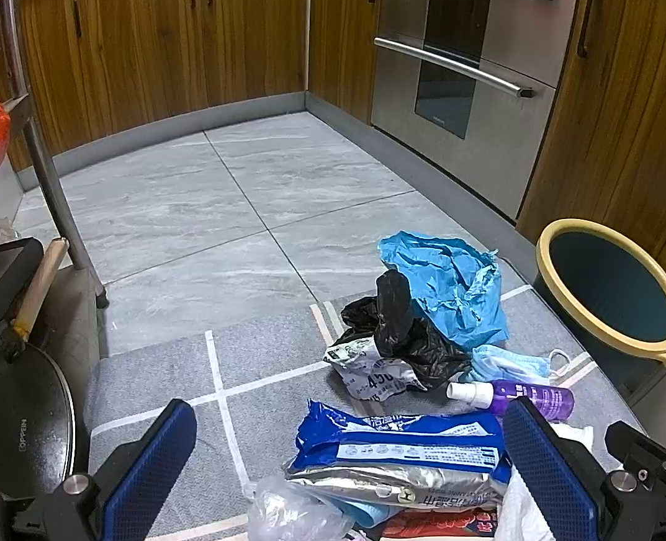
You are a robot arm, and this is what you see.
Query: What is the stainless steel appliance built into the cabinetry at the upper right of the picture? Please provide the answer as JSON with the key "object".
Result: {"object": "oven"}
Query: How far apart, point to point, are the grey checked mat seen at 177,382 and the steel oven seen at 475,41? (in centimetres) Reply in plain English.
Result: The segment joining the grey checked mat seen at 177,382 and the steel oven seen at 475,41 has a length of 82.8 centimetres.
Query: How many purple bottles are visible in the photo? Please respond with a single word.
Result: One
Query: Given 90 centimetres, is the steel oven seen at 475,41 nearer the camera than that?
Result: Yes.
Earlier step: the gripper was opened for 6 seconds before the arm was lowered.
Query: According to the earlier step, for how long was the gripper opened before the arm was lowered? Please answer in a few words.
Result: For 6 seconds
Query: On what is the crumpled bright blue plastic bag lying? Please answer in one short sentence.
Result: The crumpled bright blue plastic bag is lying on the grey mat.
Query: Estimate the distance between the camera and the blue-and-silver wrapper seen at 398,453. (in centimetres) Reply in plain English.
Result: From the viewpoint of this photo, the blue-and-silver wrapper seen at 398,453 is 23.2 centimetres away.
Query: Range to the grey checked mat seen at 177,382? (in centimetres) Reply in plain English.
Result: The grey checked mat seen at 177,382 is at a depth of 33.1 centimetres.
